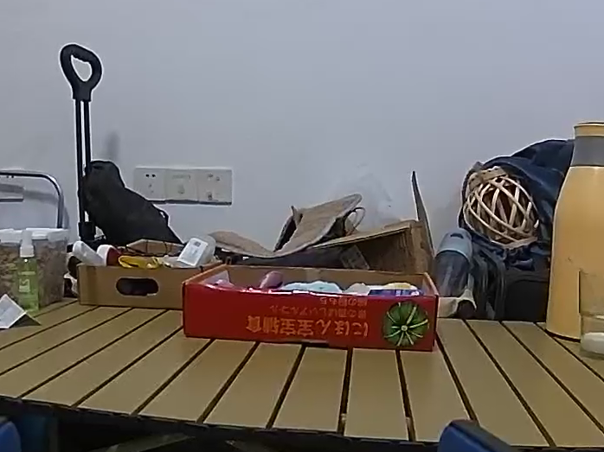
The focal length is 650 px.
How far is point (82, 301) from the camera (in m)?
1.058
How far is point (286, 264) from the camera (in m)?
1.091
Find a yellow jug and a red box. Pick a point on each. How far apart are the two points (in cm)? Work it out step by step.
Yellow jug: at (597, 224), depth ≈ 77.7 cm
Red box: at (212, 310), depth ≈ 82.2 cm
Offset in the image plane ≈ 53.5 cm
Depth offset = 82.2 - 77.7 = 4.5 cm
Straight-line distance = √(offset in the image plane² + depth offset²) = √(53.5² + 4.5²) = 53.7 cm
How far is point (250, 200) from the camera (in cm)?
159.9
